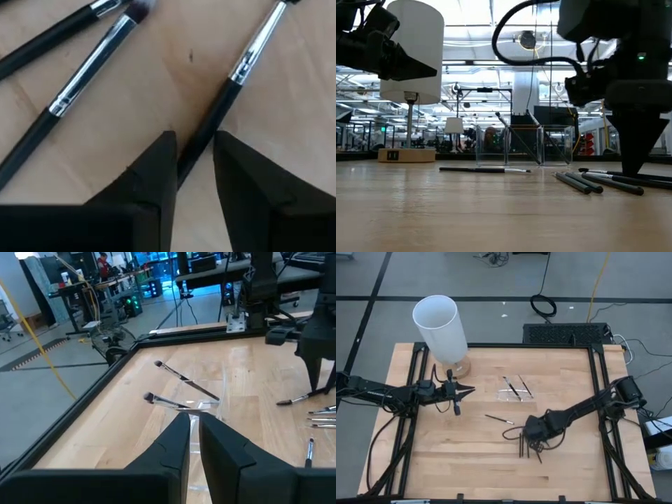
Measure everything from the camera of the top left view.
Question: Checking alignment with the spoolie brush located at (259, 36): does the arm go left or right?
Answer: I'd say right.

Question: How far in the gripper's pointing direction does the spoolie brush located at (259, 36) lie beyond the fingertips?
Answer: 0.7 cm forward.

